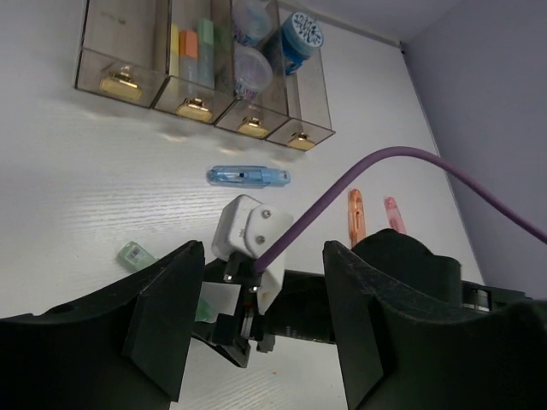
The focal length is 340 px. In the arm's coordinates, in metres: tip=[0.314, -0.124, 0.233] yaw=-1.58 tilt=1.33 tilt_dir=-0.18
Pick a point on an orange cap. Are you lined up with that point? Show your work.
Orange cap: at (189, 38)
Spot straight below the gripper: (138, 301)
Error right in the image ≈ 0.009 m
Error up in the image ≈ 0.330 m
Image right, in the arm's axes = (cos(yaw), sin(yaw)) = (cos(-1.58), sin(-1.58)) = (-0.009, -1.000)
Image up, in the arm's axes = (-sin(yaw), cos(yaw)) = (1.000, -0.009)
Move = error right · image right + error up · image up = 0.009 · (-0.009, -1.000) + 0.330 · (1.000, -0.009) = (0.330, -0.012) m
Goal = tip + move = (0.314, -0.124) + (0.330, -0.012) = (0.644, -0.136) m
Length of the move = √(0.330² + (-0.012)²) = 0.330 m
Lined up (within 0.02 m)? 0.330 ≥ 0.02, so no
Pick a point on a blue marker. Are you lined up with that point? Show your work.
Blue marker: at (231, 175)
Spot straight below the gripper: (138, 301)
Error right in the image ≈ 0.087 m
Error up in the image ≈ 0.157 m
Image right, in the arm's axes = (cos(yaw), sin(yaw)) = (cos(-1.58), sin(-1.58)) = (-0.009, -1.000)
Image up, in the arm's axes = (-sin(yaw), cos(yaw)) = (1.000, -0.009)
Move = error right · image right + error up · image up = 0.087 · (-0.009, -1.000) + 0.157 · (1.000, -0.009) = (0.156, -0.088) m
Goal = tip + move = (0.314, -0.124) + (0.156, -0.088) = (0.470, -0.212) m
Length of the move = √(0.156² + (-0.088)²) = 0.179 m
Lined up (within 0.02 m)? 0.179 ≥ 0.02, so no
